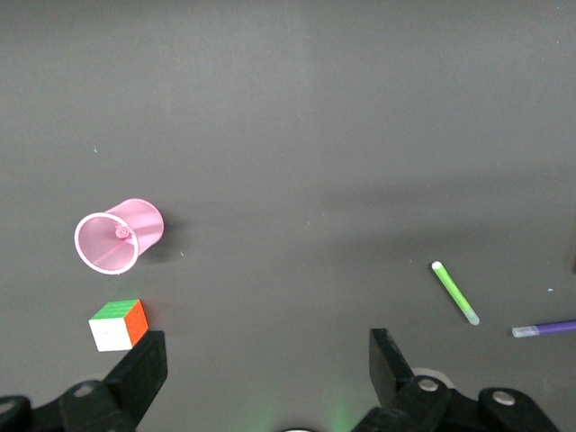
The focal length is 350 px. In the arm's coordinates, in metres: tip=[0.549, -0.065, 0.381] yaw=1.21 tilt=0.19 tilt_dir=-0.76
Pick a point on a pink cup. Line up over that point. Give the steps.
Pink cup: pixel (135, 229)
Where the gripper would land: (302, 194)
Gap right in the image ≈ -0.228 m
Gap up in the image ≈ -0.031 m
Image right, in the arm's axes = (cos(yaw), sin(yaw)) = (cos(1.21), sin(1.21)) = (0.353, 0.936)
Image up, in the arm's axes = (-sin(yaw), cos(yaw)) = (-0.936, 0.353)
Move = gap right * image right + gap up * image up = -0.228 * (0.353, 0.936) + (-0.031) * (-0.936, 0.353) = (-0.051, -0.224) m
Goal = tip + move = (0.549, -0.065) + (-0.051, -0.224) = (0.498, -0.289) m
Distance to move = sqrt((-0.051)^2 + (-0.224)^2) = 0.230 m
Lined up to begin with (within 0.02 m)? 0.230 >= 0.02, so no
